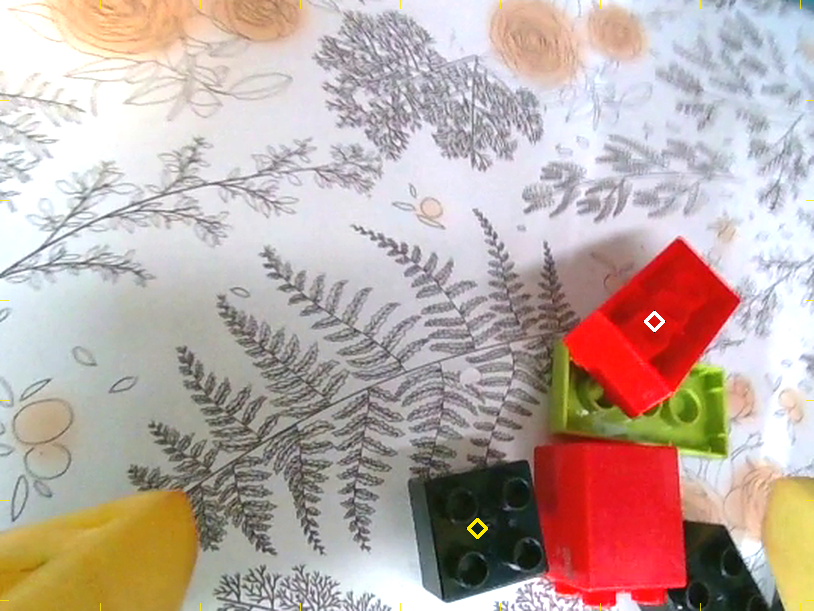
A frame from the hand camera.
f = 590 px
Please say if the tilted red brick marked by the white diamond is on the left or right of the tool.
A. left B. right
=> B.
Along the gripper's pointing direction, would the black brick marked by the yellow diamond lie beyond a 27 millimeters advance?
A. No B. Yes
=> B.
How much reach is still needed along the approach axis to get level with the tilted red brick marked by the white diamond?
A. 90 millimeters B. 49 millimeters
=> A.
